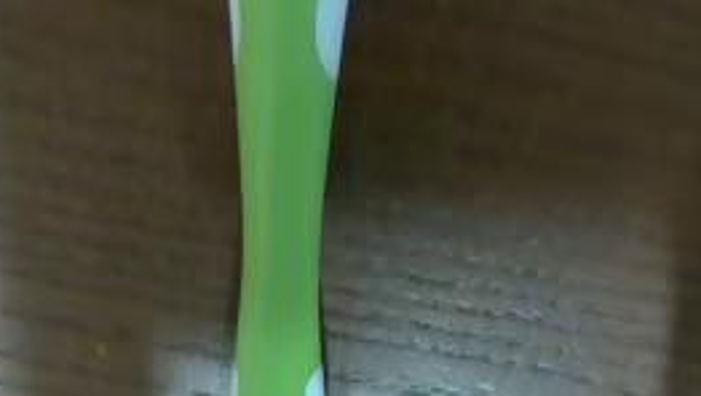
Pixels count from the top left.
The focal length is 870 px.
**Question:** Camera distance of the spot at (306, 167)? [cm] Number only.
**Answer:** 9

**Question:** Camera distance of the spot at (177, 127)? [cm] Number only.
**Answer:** 10

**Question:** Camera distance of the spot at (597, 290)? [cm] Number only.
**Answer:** 10

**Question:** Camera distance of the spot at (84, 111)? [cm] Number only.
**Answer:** 10

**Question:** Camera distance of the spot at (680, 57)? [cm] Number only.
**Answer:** 9

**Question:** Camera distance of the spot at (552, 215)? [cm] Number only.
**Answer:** 10

